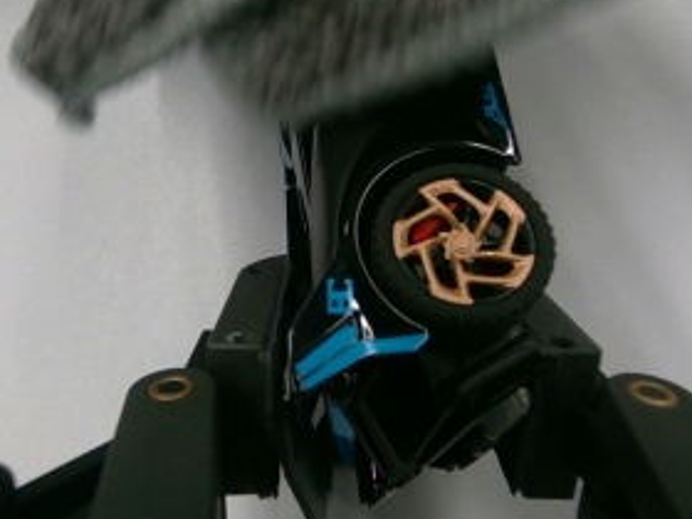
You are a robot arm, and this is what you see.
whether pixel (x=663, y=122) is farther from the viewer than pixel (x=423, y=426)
Yes
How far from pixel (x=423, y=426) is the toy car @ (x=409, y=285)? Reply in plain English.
Estimated: 1.8 cm.
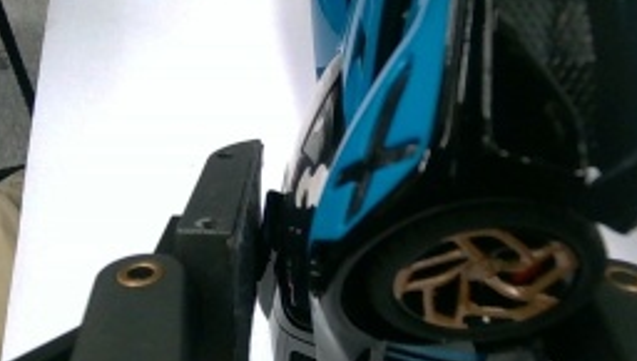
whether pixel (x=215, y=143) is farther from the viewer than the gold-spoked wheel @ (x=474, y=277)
Yes
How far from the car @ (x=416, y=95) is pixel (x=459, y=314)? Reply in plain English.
Estimated: 2.7 cm.
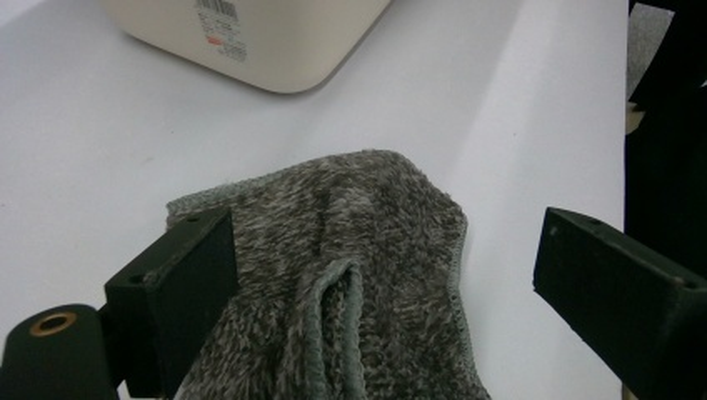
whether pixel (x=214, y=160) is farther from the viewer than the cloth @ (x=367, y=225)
Yes
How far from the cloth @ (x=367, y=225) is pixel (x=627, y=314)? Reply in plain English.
Estimated: 7.7 cm.
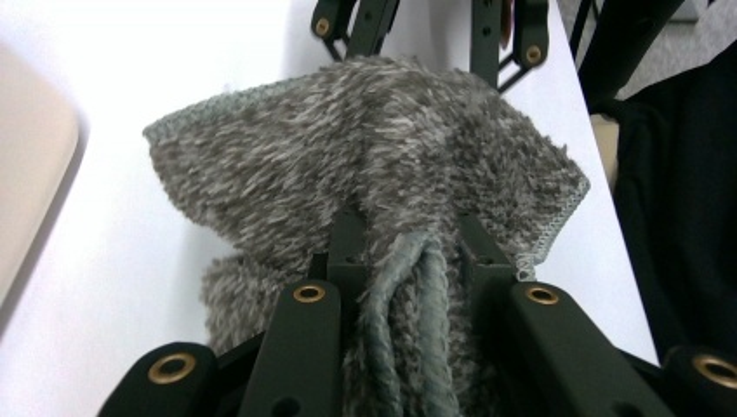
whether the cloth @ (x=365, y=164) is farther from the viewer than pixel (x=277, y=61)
No
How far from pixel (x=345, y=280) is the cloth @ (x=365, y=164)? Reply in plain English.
Estimated: 3.1 cm.
